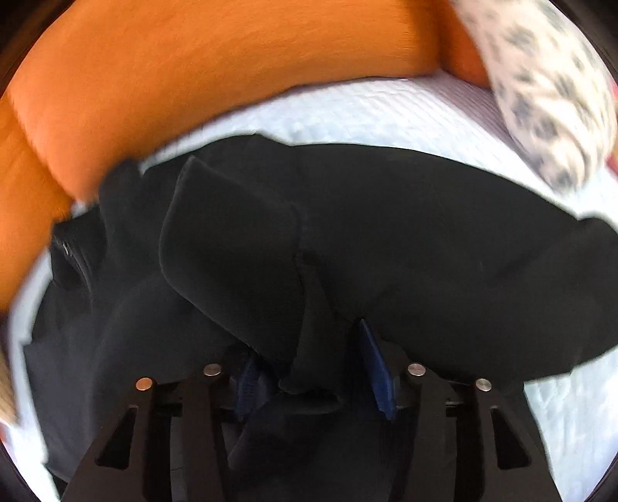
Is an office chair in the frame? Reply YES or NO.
NO.

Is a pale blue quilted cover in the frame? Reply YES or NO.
YES.

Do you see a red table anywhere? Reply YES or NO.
NO.

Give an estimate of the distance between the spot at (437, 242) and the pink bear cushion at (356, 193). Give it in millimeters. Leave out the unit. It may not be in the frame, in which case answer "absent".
absent

